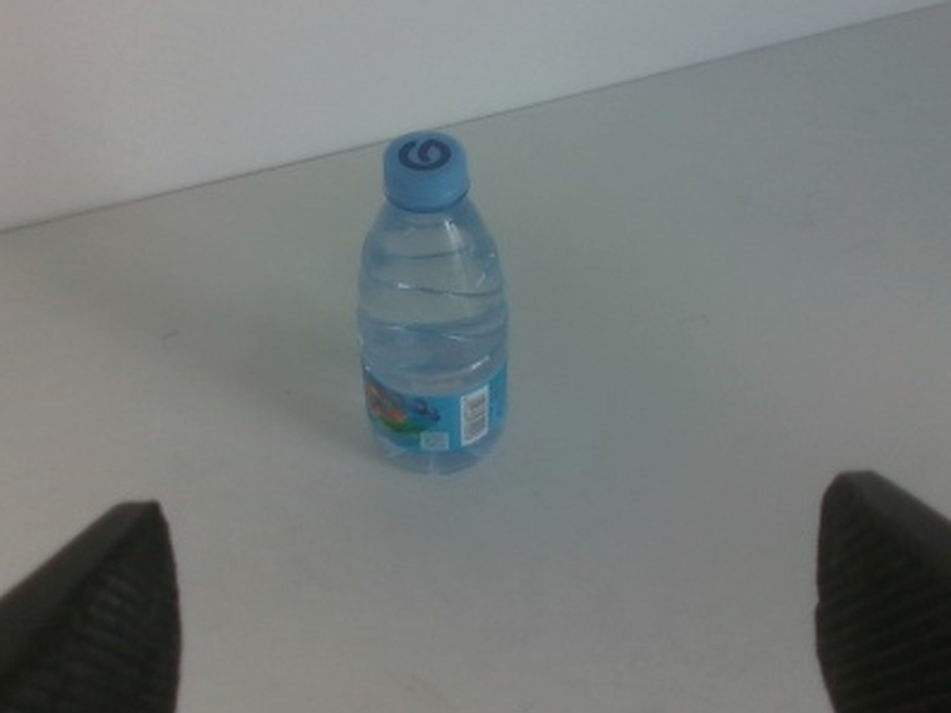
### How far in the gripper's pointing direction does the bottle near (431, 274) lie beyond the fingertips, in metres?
0.296 metres from the fingertips.

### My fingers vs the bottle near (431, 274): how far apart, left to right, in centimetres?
Best guess: 2.1 centimetres to the left.

